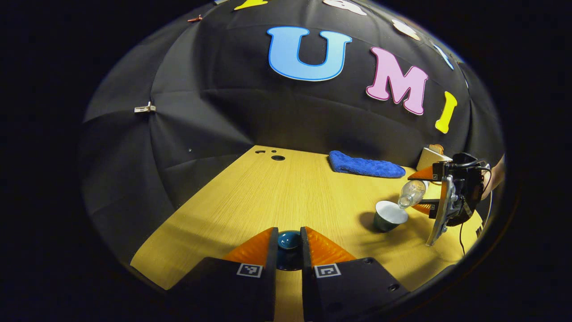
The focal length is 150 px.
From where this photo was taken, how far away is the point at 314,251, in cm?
around 9.1 cm
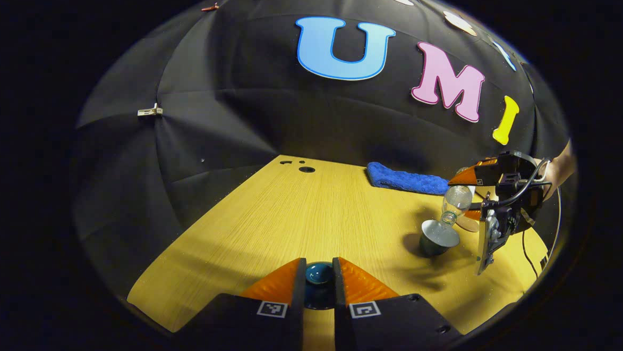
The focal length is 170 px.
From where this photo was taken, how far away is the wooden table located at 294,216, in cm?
around 30.5 cm
